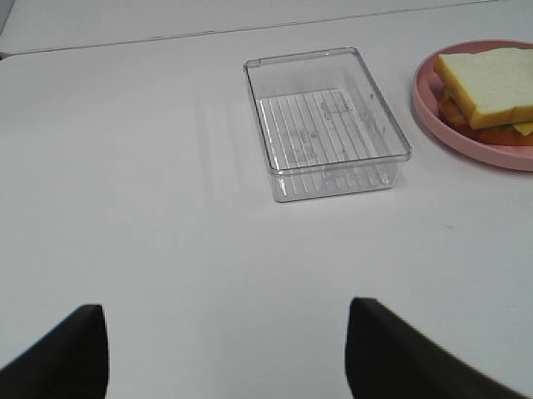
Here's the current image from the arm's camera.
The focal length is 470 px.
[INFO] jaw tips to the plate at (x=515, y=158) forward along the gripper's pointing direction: 0.344 m
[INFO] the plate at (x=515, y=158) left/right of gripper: right
